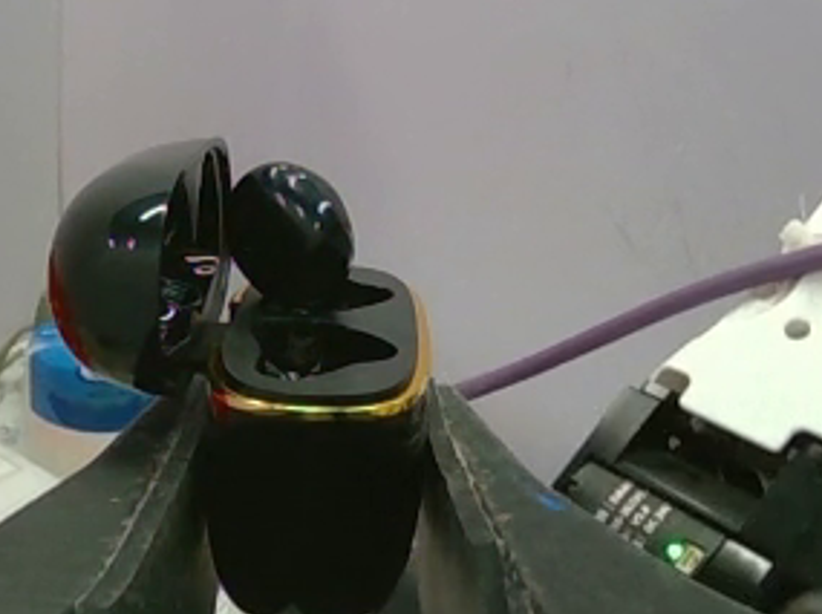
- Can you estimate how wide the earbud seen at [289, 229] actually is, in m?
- 0.014 m.
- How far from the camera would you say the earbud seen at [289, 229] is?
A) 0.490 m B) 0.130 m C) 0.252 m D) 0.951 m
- B
